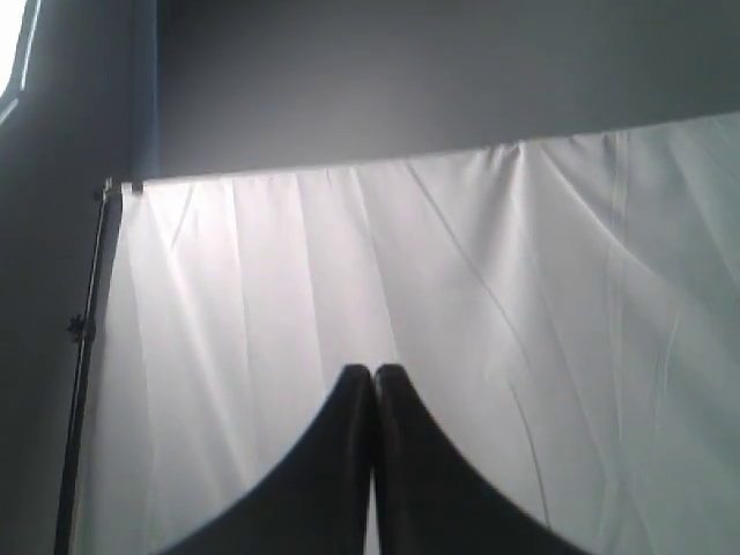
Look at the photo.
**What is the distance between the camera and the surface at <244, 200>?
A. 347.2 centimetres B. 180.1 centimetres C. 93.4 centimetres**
C.

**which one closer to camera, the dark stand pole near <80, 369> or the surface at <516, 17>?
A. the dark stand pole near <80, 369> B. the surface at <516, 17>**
A.

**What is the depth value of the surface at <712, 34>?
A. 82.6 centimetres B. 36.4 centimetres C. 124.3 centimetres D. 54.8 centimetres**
C.

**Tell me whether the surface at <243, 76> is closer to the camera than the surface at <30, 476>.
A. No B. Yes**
A.

